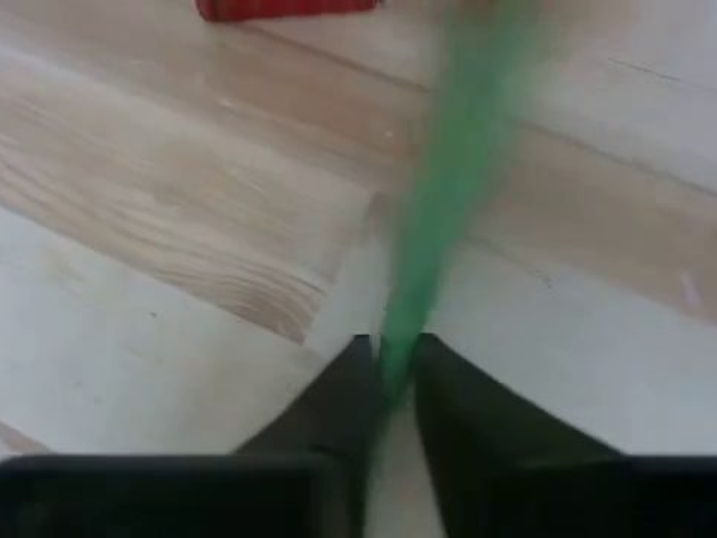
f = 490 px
distance from camera to pixel (223, 190) (mm)	100
distance from camera to pixel (154, 411) (mm)	86
range to pixel (35, 443) (mm)	84
pixel (202, 169) depth (mm)	101
